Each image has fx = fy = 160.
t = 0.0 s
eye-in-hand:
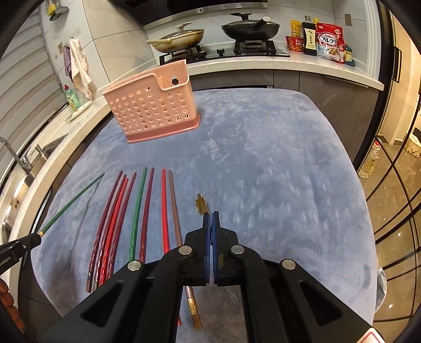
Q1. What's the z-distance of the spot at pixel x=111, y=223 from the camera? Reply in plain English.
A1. Depth: 21.9 centimetres.

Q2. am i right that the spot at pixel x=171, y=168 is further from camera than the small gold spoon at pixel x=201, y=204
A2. Yes.

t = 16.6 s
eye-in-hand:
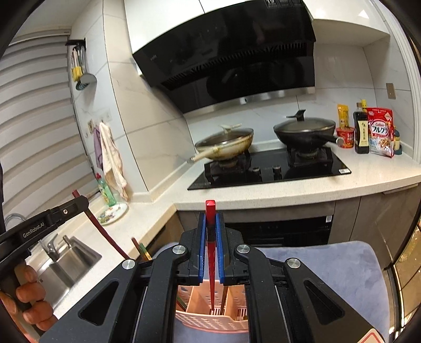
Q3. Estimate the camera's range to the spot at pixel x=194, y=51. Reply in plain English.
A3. The camera is 60.5 centimetres from the spot at pixel x=194, y=51.

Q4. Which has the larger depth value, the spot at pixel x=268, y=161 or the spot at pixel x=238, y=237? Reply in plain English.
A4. I'd go with the spot at pixel x=268, y=161.

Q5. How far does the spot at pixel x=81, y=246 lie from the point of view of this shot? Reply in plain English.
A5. 53.1 centimetres or so.

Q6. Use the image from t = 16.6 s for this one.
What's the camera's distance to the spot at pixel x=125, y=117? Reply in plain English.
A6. Close to 66.3 centimetres.

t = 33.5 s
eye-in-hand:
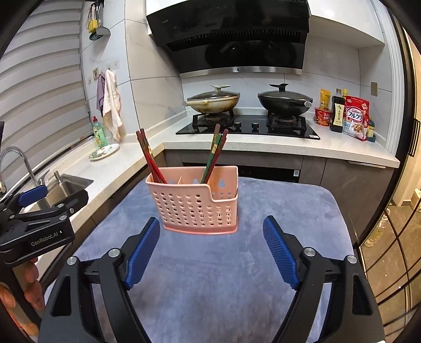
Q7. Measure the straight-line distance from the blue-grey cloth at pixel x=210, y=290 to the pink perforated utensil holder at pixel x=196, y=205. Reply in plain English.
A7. Around 17.2 centimetres.

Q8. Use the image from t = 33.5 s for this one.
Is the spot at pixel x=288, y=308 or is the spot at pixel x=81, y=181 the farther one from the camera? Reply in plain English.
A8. The spot at pixel x=81, y=181, by depth.

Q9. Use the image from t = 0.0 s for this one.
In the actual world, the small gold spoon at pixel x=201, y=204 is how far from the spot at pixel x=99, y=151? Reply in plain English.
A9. Around 35.4 centimetres, point to point.

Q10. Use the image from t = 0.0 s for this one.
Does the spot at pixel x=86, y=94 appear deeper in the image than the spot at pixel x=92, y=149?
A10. Yes.

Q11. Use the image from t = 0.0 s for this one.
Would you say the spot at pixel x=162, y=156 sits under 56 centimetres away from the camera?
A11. Yes.

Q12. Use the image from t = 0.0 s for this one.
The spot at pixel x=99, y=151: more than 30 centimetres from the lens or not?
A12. Yes.

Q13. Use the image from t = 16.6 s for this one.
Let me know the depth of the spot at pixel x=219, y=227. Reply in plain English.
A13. Looks like 10.3 centimetres.

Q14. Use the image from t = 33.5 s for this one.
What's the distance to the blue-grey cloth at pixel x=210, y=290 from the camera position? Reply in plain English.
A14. Depth: 25.4 centimetres.

